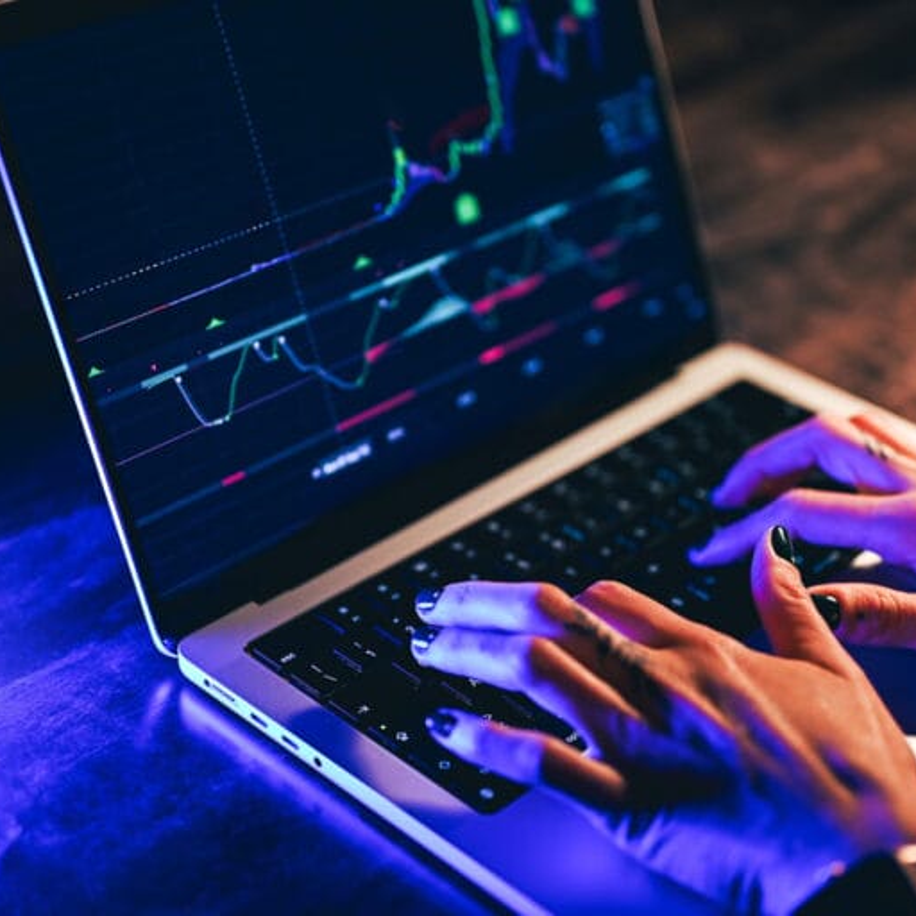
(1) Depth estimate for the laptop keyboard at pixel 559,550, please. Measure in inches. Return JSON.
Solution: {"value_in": 32.2}
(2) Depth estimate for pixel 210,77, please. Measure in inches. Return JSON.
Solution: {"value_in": 30.7}
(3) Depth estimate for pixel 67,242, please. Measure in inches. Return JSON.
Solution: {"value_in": 29.4}
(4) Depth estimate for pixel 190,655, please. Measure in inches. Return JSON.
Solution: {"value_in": 30.6}
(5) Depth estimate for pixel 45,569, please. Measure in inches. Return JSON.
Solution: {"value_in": 33.4}
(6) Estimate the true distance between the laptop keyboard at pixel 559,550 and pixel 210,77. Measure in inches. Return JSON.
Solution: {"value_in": 8.9}
